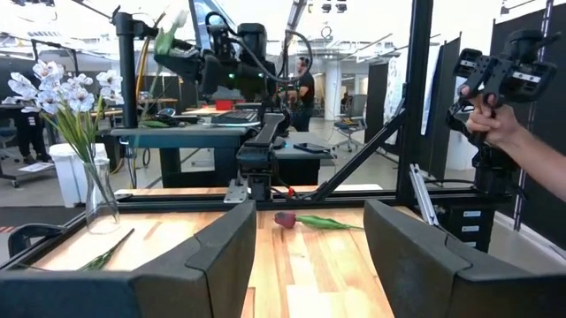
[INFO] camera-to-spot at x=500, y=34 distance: 2.52 metres
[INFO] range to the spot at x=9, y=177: 3.29 metres
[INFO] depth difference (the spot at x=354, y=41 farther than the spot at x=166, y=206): 4.00 metres
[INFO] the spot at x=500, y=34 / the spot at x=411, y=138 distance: 2.69 metres
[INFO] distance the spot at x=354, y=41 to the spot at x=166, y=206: 4.72 metres
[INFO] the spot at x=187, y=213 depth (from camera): 0.65 metres
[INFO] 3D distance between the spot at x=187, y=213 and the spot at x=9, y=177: 3.99 metres
